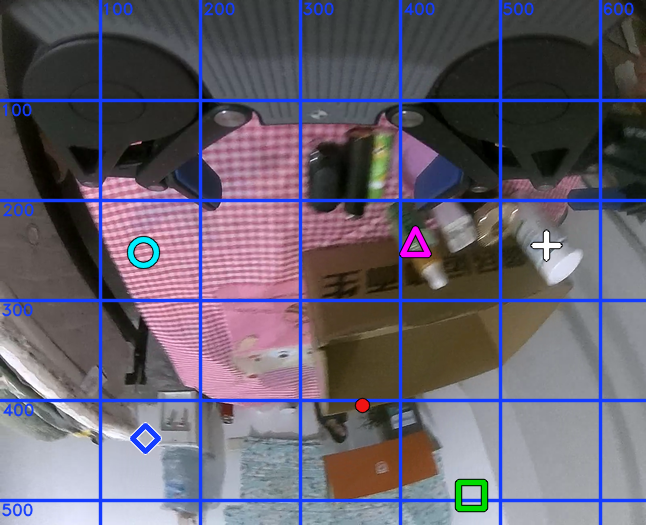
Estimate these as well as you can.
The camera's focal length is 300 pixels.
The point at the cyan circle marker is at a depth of 27.2 centimetres.
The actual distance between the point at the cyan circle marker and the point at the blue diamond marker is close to 195.0 centimetres.
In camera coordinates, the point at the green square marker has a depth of 120.3 centimetres.
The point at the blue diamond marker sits 155.6 centimetres from the camera.
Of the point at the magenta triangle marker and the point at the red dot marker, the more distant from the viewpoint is the point at the red dot marker.
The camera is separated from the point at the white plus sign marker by 25.1 centimetres.
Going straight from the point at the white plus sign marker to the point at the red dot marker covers 32.7 centimetres.
